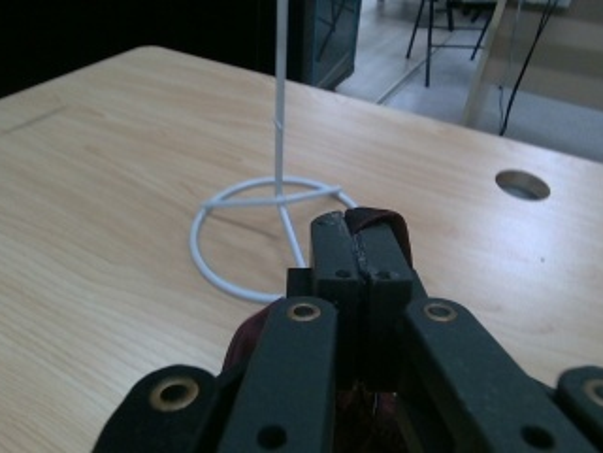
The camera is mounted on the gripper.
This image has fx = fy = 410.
The distance between the lens and the spot at pixel (223,142) is 411 mm.
From where the picture was taken, the spot at pixel (349,34) is about 2159 mm away.
The spot at pixel (581,257) sits 304 mm from the camera.
